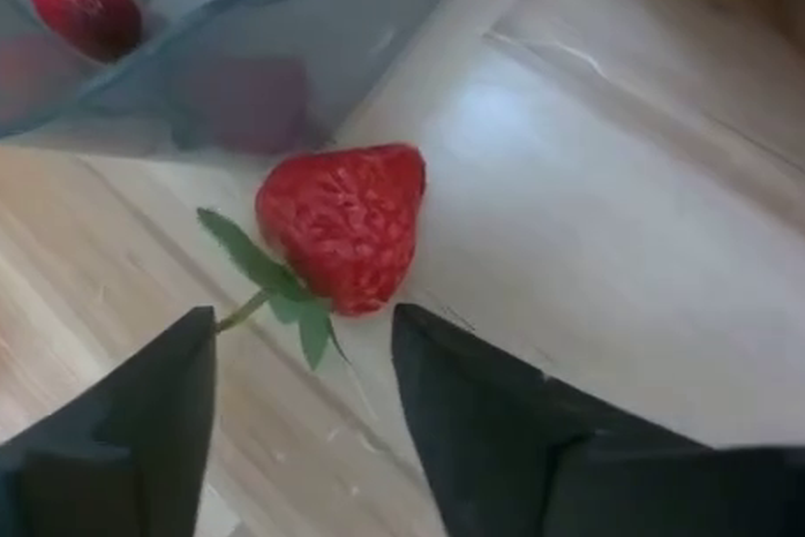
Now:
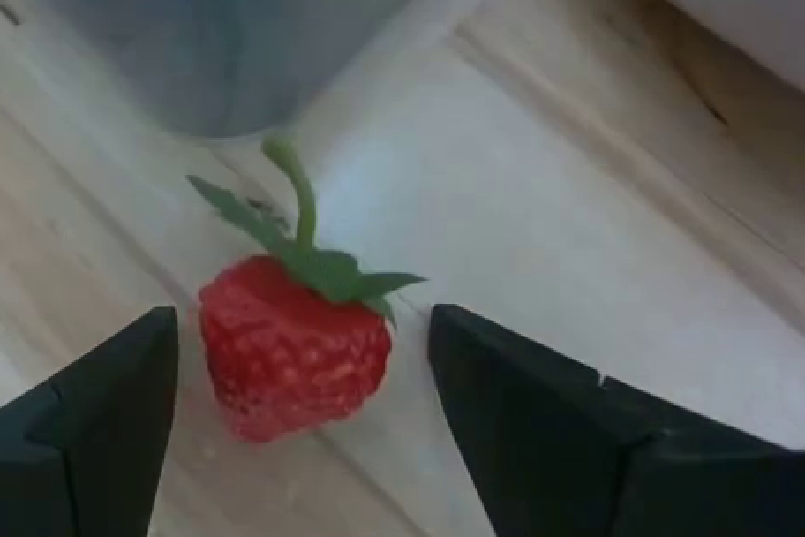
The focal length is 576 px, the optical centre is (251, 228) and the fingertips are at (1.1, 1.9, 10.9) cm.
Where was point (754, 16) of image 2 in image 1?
out of view
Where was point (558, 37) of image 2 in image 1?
[618, 14]
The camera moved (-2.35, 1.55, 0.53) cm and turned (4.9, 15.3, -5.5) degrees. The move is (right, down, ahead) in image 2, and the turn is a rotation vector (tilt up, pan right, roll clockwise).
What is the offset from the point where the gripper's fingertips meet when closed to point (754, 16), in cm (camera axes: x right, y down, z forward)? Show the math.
Same point in image 1: out of view, so can't triangulate
Depth ≈ 9.8 cm
Right of the camera = (x - centre x) * depth / focal length = (754 - 251) * 9.8 / 576 = 8.6 cm
Down from the camera = (y - centre y) * depth / focal length = (16 - 228) * 9.8 / 576 = -3.6 cm
Offset = (right, down, depth) - fingertips = (8.6, -3.6, 9.8) - (1.1, 1.9, 10.9) = (7.5, -5.5, -1.1) cm
Between the fingers? no
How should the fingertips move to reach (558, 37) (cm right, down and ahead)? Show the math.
Same point in image 1: (618, 14)
Lens distortion: small
With the camera's turn undone = (618, 14) rotated by (-4.9, -15.3, 5.5) degrees = (437, 114)
Disparity in x = 437 - 558 = -121 px
Pixels from centre = 437 - 251 = 186 px
Depth = (focal length * move right - pixels from centre * move ahead) / disparity = (576 * (-2.35) - 186 * 0.53) / (-121) = (-1353.6 - 98.58) / (-121) = -1452.18 / (-121) = 12.0 cm
Right of the camera = (x - centre x) * depth / focal length = (558 - 251) * 12.0 / 576 = 6.4 cm
Down from the camera = (y - centre y) * depth / focal length = (37 - 228) * 12.0 / 576 = -4.0 cm
Offset = (right, down, depth) - fingertips = (6.4, -4.0, 12.0) - (1.1, 1.9, 10.9) = (5.3, -5.9, 1.1) cm
Between the fingers? no
